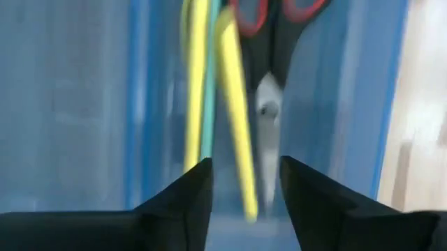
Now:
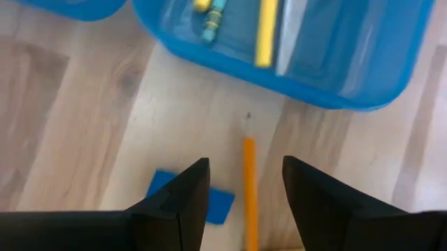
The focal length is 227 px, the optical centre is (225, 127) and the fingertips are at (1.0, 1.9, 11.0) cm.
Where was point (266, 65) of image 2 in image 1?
[254, 213]
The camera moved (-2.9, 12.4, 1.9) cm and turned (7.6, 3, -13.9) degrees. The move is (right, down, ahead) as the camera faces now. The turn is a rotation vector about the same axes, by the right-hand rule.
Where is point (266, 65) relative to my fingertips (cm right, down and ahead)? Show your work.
Same point in image 1: (254, 213)
Lens distortion: small
Corrected for the turn = (254, 213) rotated by (-7.6, -3, 13.9) degrees = (217, 252)
Parallax in y = 252 - 65 = 187 px
Pixels from centre = 252 - 127 = 125 px
Depth = (focal length * move down - pixels from centre * move ahead) / parallax = (227 * 12.4 - 125 * 1.9) / 187 = (2814.8 - 237.5) / 187 = 2577.3 / 187 = 13.8 cm
Right of the camera = (x - centre x) * depth / focal length = (266 - 225) * 13.8 / 227 = 2.5 cm
Down from the camera = (y - centre y) * depth / focal length = (65 - 127) * 13.8 / 227 = -3.8 cm
Offset = (right, down, depth) - fingertips = (2.5, -3.8, 13.8) - (1.0, 1.9, 11.0) = (1.5, -5.7, 2.8) cm
Would the fingertips close on that exact spot? no
